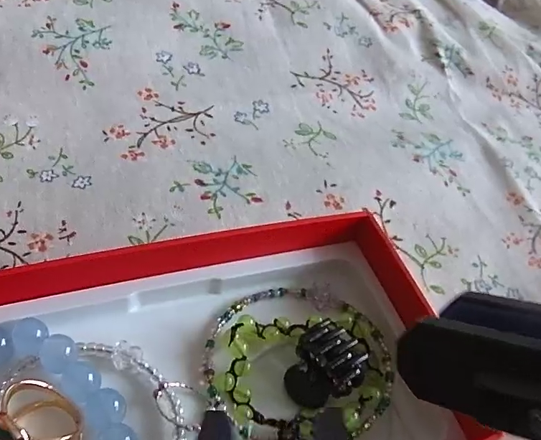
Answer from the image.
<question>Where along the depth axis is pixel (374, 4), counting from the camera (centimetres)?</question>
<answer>37.2 cm</answer>
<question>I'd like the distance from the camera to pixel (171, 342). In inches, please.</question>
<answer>6.3 in</answer>
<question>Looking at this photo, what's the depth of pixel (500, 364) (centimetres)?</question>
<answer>8.9 cm</answer>
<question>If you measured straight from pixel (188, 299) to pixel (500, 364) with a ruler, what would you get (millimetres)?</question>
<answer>107 mm</answer>
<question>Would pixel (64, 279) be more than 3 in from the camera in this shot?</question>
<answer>Yes</answer>
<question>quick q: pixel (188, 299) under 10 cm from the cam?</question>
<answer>No</answer>
